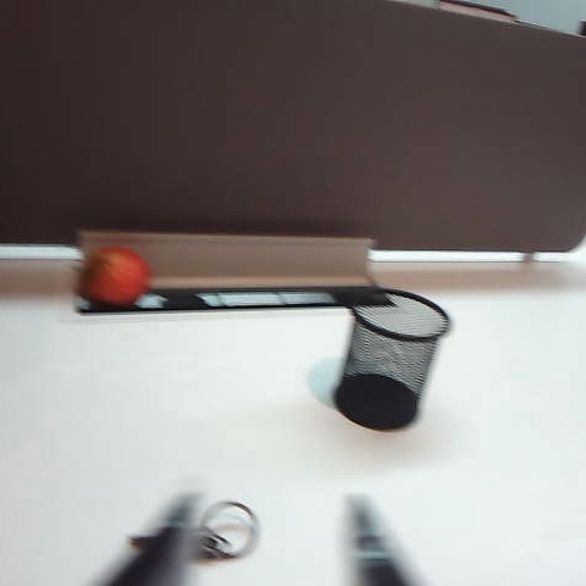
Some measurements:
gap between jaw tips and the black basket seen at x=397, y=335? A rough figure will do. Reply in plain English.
Distance is 14 inches.

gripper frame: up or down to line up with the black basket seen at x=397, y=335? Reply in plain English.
Shift down.

